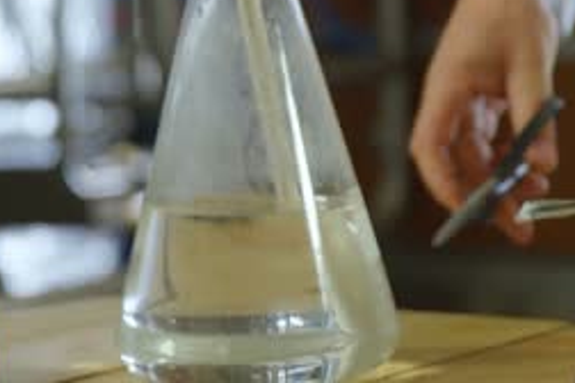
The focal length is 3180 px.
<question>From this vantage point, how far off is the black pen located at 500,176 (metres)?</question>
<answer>About 1.940 metres.</answer>
